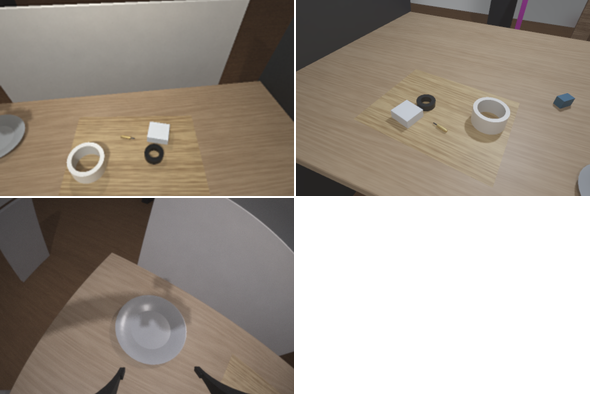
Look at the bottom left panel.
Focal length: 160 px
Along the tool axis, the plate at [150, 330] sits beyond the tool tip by 23.9 centimeters.
